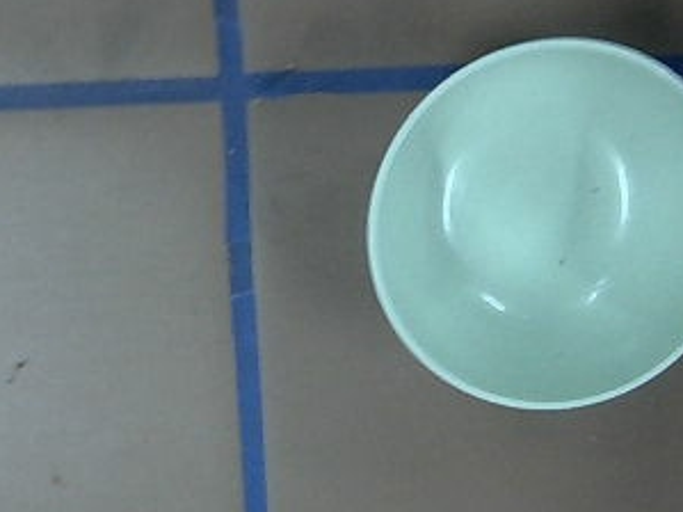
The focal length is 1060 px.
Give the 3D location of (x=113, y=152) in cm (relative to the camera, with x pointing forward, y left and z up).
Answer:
(42.8, 9.1, 4.2)

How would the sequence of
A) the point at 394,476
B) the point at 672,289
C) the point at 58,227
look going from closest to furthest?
the point at 672,289, the point at 58,227, the point at 394,476

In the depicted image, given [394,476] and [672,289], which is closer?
[672,289]

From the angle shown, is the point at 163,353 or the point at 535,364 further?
the point at 163,353

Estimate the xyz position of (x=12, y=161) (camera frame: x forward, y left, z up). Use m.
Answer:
(0.429, 0.131, 0.038)

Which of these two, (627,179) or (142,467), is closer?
(627,179)

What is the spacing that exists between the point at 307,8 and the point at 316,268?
106 mm

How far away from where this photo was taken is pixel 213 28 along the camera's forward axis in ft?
1.366

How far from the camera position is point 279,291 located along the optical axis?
0.443 meters

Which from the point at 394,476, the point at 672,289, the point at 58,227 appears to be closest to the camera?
the point at 672,289

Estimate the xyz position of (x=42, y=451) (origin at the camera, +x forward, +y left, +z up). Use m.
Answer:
(0.460, 0.127, -0.083)

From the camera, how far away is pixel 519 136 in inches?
16.57

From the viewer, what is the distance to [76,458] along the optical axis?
461 mm

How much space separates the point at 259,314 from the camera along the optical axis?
44.6 centimetres

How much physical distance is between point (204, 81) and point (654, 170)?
0.590ft

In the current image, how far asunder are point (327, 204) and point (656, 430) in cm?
17.4

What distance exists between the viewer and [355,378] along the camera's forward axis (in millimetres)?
453

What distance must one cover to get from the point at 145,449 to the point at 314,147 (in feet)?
0.488

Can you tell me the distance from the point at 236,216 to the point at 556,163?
0.431 ft

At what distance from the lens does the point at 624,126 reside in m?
0.407

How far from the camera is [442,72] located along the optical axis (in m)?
0.422

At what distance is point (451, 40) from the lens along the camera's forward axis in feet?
1.374

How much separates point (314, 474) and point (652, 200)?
184mm
